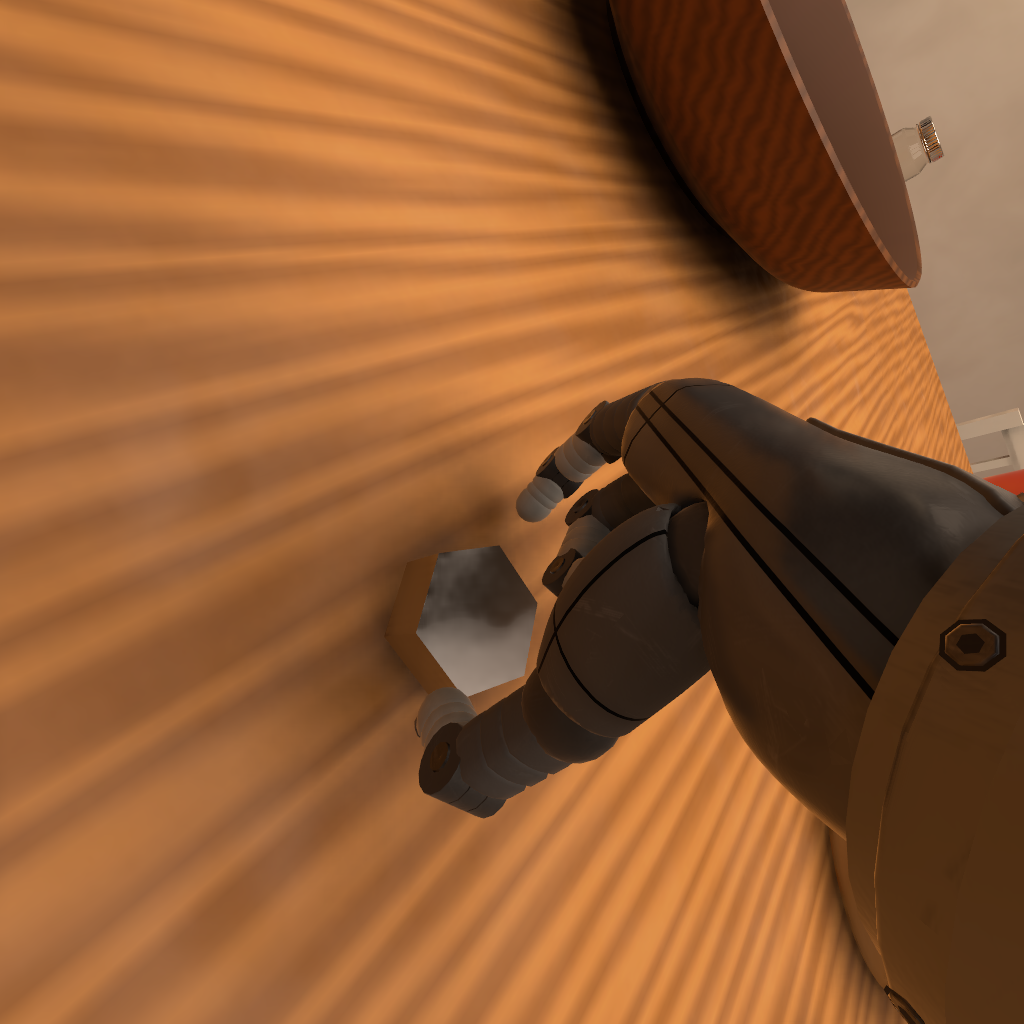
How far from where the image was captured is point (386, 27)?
0.657 feet

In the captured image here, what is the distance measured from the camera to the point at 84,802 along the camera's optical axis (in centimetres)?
9.9

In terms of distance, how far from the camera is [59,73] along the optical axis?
0.402 ft

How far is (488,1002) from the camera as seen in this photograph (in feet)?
0.47

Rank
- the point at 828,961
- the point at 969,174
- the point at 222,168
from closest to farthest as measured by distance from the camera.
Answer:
the point at 222,168 → the point at 828,961 → the point at 969,174

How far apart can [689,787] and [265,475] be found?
0.663 ft

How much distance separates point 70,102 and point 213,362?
64 millimetres

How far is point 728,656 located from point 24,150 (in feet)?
0.55

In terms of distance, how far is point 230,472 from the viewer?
5.05 inches

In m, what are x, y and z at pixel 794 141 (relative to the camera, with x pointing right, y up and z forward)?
(0.135, 0.177, 0.257)

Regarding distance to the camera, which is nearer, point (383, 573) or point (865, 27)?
point (383, 573)

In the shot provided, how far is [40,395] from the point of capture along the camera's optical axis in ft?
0.35

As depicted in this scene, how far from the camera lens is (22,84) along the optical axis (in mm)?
117

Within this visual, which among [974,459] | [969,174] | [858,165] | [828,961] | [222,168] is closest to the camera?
[222,168]

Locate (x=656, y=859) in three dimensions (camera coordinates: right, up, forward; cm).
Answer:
(5.3, -12.8, 19.9)

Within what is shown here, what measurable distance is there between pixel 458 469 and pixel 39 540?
10.5cm

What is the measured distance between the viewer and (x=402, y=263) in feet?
0.59

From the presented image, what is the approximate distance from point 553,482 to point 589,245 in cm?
15.8

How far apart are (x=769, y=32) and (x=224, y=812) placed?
13.38 inches

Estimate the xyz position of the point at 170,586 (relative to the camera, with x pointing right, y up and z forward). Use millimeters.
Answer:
(-73, -16, 115)

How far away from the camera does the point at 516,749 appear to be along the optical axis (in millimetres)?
95

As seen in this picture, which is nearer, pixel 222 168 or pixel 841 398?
pixel 222 168

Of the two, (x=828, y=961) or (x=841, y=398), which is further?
(x=841, y=398)
